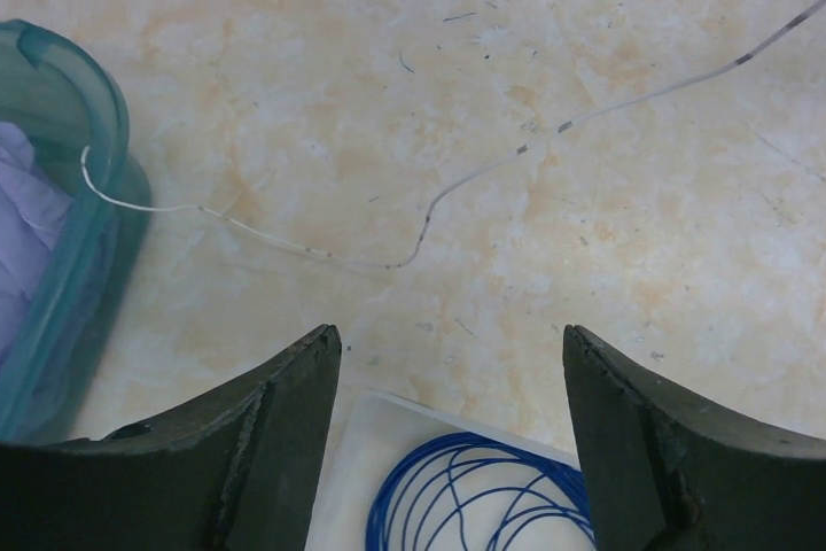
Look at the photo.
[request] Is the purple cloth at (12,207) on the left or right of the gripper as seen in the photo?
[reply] left
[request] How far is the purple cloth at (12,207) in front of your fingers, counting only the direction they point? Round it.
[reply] 5 inches
